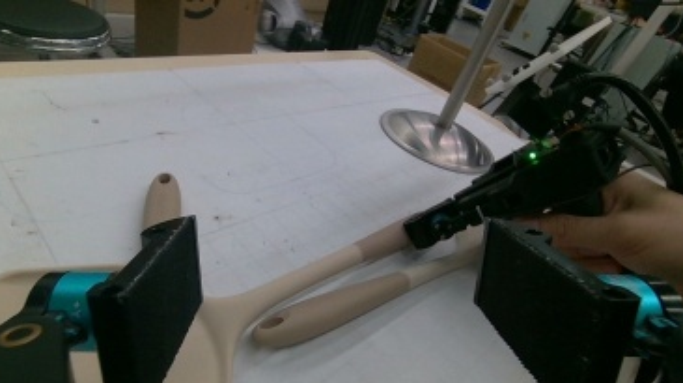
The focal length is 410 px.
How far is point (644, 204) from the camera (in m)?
0.247
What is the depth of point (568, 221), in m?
0.255
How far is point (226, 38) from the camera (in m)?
1.854
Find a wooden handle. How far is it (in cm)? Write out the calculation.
Position in the image: (165, 202)
Edge pixels: (146, 201), (180, 201)
Apparent span = 180 - 146 = 34 px
Real span ≈ 2.1 cm
Distance = focal length × real span / apparent span = 410 × 2.1 / 34 = 25.3 cm
